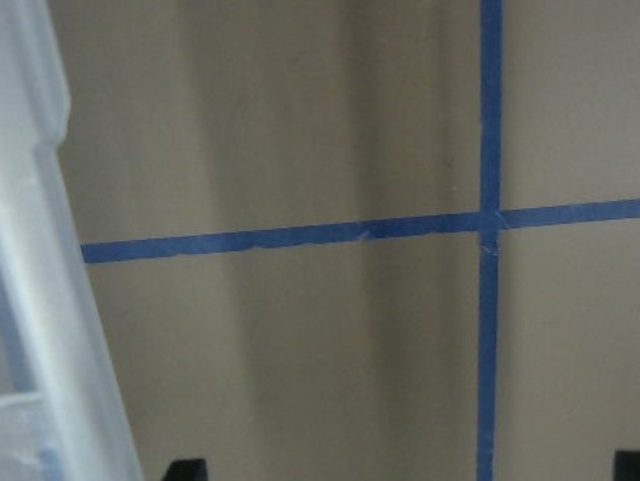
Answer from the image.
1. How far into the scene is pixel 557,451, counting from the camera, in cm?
38.3 centimetres
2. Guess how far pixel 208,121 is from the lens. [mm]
301 millimetres
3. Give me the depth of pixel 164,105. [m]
0.297 metres
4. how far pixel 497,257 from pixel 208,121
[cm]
15.6 centimetres
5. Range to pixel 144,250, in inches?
12.8 inches
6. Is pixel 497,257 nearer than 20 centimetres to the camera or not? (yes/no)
no
